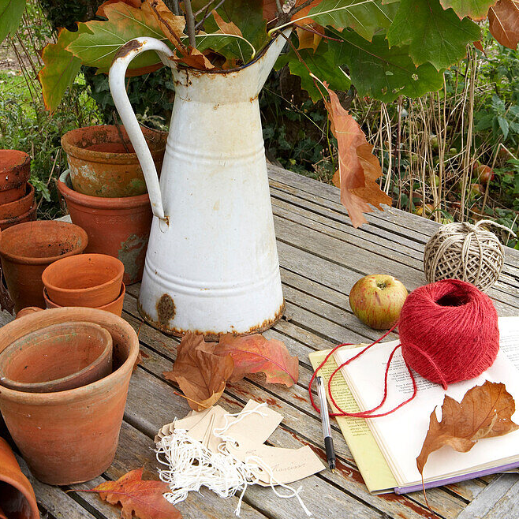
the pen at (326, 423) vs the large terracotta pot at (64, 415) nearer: the large terracotta pot
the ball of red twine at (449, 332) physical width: 0.12 m
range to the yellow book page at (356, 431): 1.00 m
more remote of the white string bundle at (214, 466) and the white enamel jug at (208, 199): the white enamel jug
